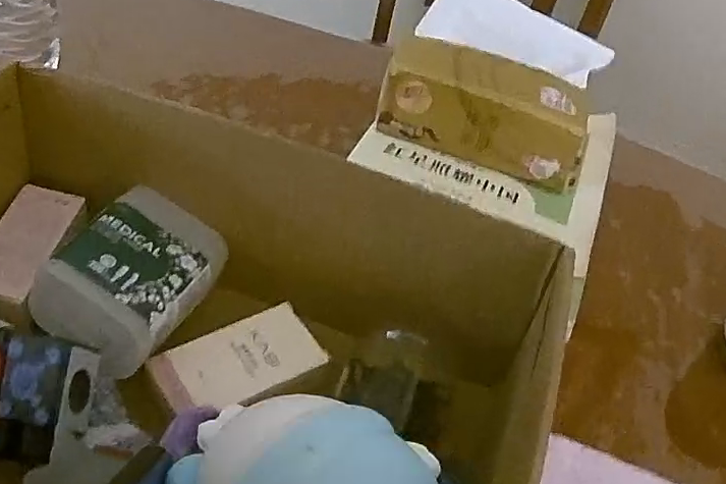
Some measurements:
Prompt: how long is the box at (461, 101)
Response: 132 mm

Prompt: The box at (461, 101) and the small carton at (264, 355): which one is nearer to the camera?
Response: the small carton

